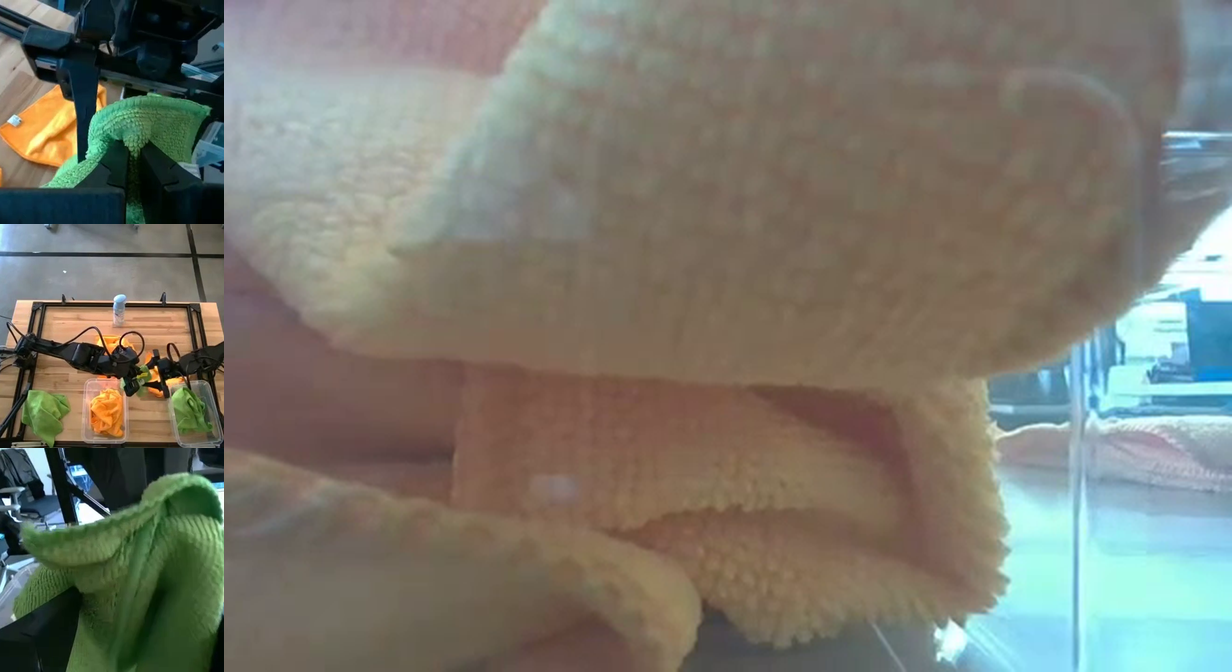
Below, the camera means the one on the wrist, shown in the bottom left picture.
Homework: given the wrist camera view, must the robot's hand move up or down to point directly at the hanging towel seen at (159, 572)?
Up.
